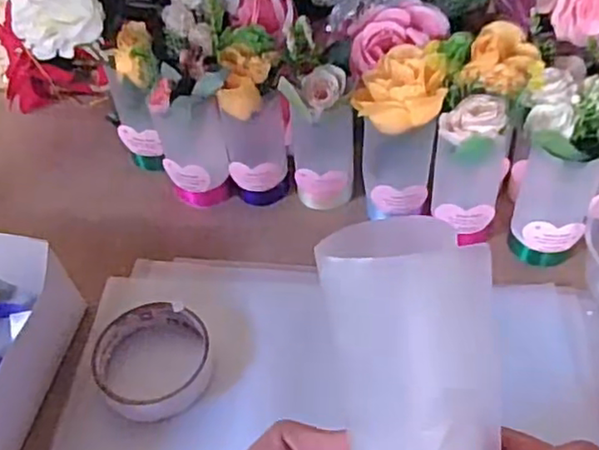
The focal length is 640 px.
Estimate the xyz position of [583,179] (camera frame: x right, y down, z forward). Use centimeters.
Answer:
(20.6, -3.3, 45.8)

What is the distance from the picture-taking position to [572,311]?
46.9 centimetres

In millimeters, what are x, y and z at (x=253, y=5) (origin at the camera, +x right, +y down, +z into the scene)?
(-38, -183, 531)

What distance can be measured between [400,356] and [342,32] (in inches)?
13.49

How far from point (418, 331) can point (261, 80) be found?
1.026 feet

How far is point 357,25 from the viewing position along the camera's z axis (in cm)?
49.0

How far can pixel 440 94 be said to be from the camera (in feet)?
1.475

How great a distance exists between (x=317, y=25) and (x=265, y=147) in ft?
0.358

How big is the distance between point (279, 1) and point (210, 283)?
0.772ft

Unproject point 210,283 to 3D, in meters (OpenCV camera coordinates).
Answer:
(-0.072, 0.048, 0.517)

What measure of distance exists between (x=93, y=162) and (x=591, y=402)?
0.488m

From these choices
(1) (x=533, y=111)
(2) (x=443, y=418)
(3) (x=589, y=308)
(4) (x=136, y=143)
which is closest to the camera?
(2) (x=443, y=418)

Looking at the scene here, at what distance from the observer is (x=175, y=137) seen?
0.527 meters

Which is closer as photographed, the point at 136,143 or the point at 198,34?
the point at 198,34

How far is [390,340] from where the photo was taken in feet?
0.757

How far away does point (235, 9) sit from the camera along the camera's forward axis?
537 millimetres

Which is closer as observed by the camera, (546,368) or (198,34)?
(546,368)

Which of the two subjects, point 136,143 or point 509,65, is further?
point 136,143

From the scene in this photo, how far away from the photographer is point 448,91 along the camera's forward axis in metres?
0.453

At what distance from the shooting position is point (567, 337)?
45.2 centimetres

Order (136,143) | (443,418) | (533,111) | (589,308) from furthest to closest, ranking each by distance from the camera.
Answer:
(136,143) > (589,308) > (533,111) > (443,418)

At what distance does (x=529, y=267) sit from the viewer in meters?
0.529

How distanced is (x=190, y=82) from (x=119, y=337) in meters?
0.199
